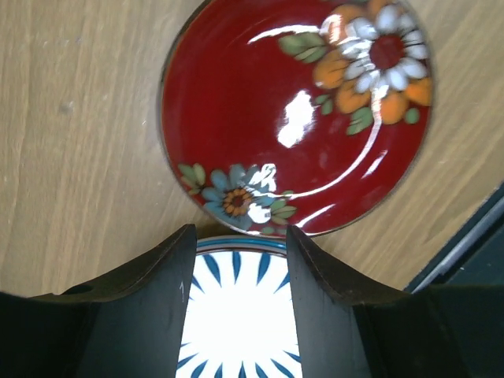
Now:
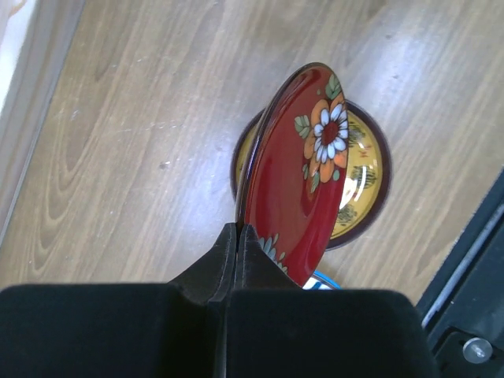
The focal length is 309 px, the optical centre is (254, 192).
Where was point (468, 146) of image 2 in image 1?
out of view
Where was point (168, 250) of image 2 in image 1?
[99, 223]
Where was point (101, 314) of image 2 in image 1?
on the gripper
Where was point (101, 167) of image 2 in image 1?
out of view
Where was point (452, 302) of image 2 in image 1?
[462, 268]
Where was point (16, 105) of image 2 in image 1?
out of view
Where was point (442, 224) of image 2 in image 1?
[471, 181]
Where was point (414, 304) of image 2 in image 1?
[417, 272]
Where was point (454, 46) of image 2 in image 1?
out of view
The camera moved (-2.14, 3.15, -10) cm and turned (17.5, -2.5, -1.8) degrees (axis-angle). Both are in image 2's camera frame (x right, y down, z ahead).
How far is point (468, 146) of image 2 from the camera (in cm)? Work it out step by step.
Same point in image 1: out of view, so can't triangulate
Estimated depth ≈ 29.7 cm
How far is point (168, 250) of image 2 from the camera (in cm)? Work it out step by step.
Same point in image 1: (99, 223)
Lens distortion: small
Without the rotation = (99, 223) rotated by (-17.5, 2.5, 1.8) degrees = (102, 318)
Shift in y = 318 - 250 = 68 px
Pixels from centre = 318 - 192 = 126 px
Depth = (focal length × move down - pixels from centre × move ahead) / shift = (309 × 3.15 - 126 × (-10)) / 68 = (973.35 - (-1260)) / 68 = 2233.35 / 68 = 32.8 cm
